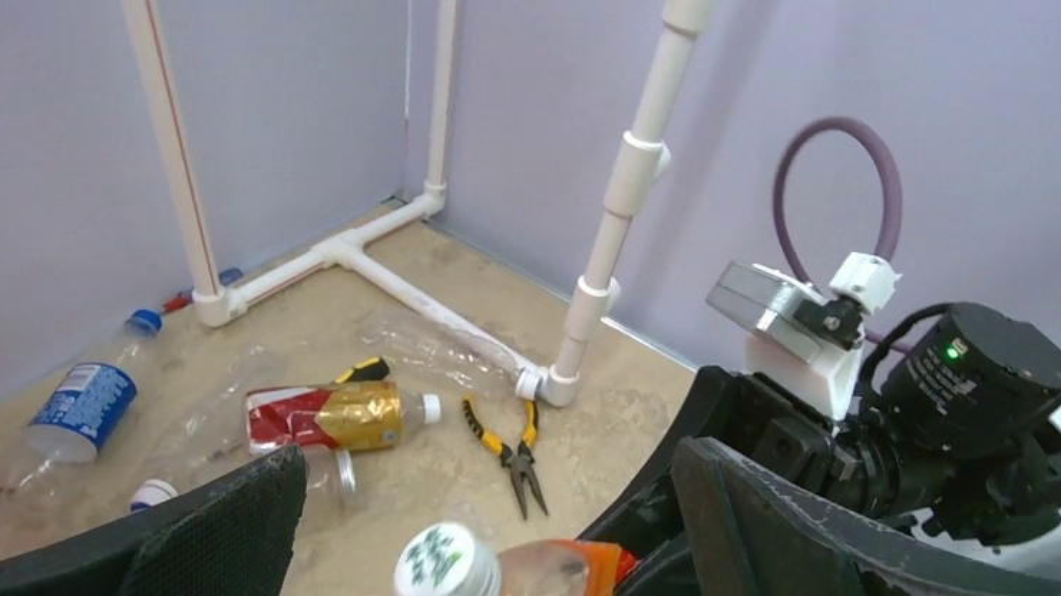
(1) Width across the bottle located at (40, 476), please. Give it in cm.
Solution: 5.8
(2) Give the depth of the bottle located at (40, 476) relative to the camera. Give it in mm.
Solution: 543
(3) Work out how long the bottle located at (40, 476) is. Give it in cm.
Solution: 21.2
